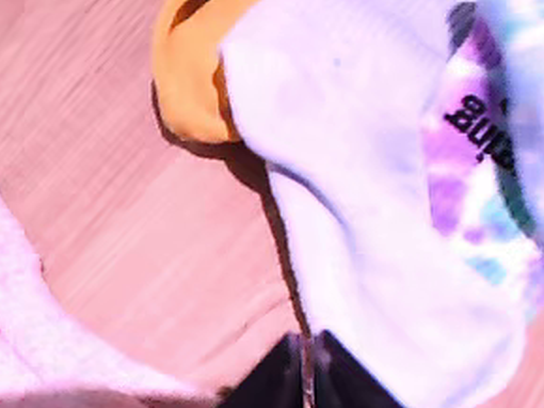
Depth to the white sock located at (351, 128), please. Give it in cm. Return JSON.
Answer:
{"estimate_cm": 27.9}
How far do you reckon the white sock located at (351, 128) is from the surface at (362, 281), in cm? Return JSON.
Answer:
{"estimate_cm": 5.1}
Does the surface at (339, 59) lie beyond 20 cm of the camera? Return JSON.
Answer:
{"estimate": true}
